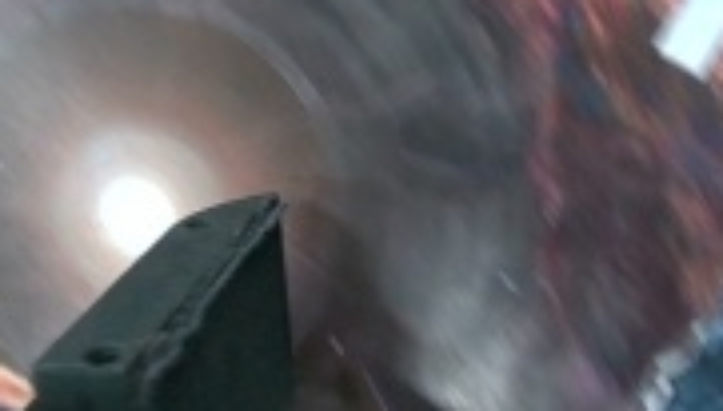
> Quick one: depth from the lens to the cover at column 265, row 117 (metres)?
0.112 m
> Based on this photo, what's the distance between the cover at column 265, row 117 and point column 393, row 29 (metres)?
0.020 m
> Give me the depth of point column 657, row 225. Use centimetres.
10.1 cm
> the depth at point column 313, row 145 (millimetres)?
111 mm
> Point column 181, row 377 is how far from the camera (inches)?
2.8 in
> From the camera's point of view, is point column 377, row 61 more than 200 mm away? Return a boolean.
false
